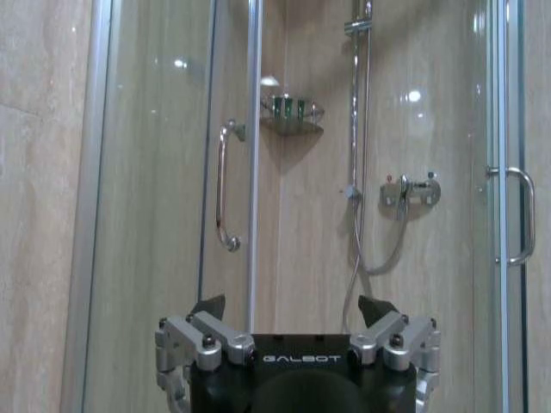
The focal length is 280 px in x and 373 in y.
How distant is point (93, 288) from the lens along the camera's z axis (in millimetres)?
630

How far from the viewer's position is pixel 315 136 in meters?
1.245

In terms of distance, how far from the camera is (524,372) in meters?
0.548

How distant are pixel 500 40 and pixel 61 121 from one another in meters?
0.941

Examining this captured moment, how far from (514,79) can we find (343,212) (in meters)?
0.663

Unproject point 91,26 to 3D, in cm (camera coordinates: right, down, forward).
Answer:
(-44.3, -33.0, 66.0)

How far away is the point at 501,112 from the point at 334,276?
0.732 m

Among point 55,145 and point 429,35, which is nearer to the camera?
point 55,145

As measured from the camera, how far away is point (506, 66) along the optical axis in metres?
0.573

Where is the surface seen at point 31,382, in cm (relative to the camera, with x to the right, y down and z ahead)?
(-49.6, 26.0, 56.0)

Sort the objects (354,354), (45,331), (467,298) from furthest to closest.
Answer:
(467,298) → (45,331) → (354,354)

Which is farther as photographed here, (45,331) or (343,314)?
(343,314)

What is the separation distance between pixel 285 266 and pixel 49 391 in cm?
87.8

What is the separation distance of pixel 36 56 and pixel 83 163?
0.589 feet

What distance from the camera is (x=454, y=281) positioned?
943mm

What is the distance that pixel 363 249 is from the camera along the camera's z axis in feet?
3.639

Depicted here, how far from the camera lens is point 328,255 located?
1181 millimetres

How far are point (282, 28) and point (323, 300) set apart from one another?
3.148ft

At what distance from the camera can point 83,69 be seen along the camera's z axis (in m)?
0.642

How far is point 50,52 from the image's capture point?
0.593 meters

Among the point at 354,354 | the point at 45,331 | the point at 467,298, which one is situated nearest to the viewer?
the point at 354,354

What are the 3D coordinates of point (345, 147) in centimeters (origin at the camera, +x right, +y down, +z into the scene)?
(28.7, -20.0, 117.3)
